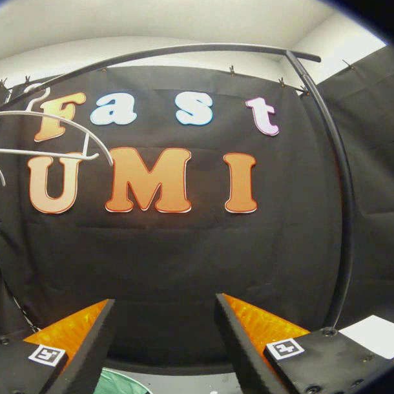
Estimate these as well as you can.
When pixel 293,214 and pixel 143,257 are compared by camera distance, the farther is pixel 293,214.
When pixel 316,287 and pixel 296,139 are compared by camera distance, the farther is pixel 296,139.
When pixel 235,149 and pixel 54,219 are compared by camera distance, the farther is pixel 235,149.
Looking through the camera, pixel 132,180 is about 0.875 m away.
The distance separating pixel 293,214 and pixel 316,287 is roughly 0.545 m.
